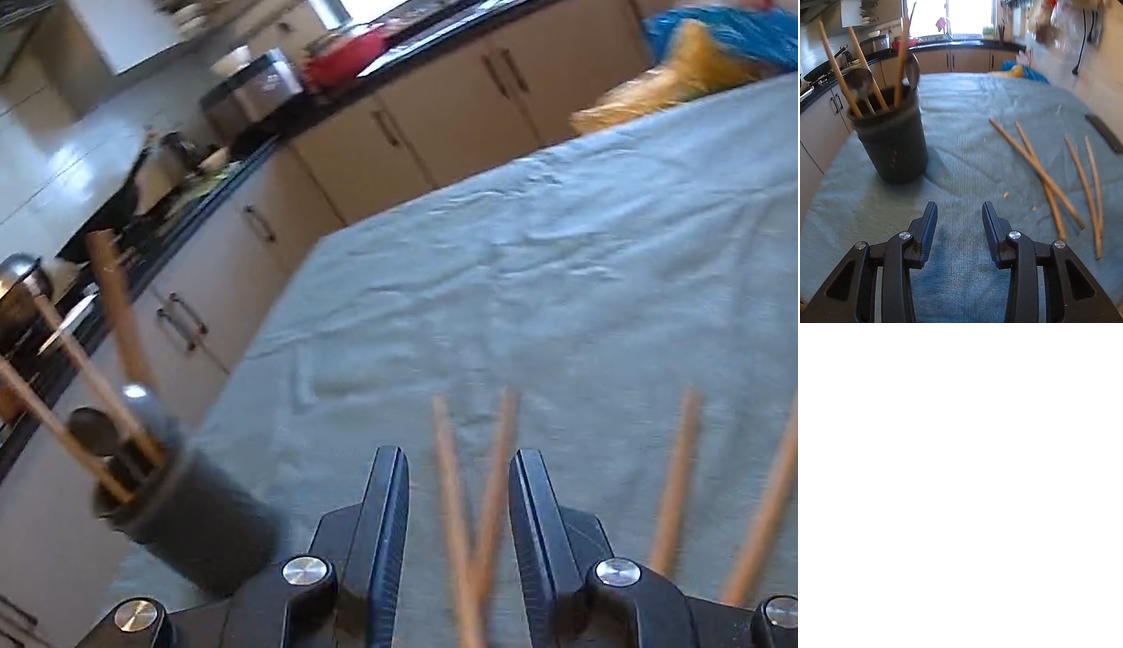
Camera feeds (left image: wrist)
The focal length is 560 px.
The distance from the camera to the blue-cloth table at (647, 283) is 33.3 cm.
Along the camera's viewing axis, the point at (419, 514) is 29.7 cm out.
Depth-wise, of the point at (39, 636) and the point at (131, 136), the nearer is the point at (39, 636).
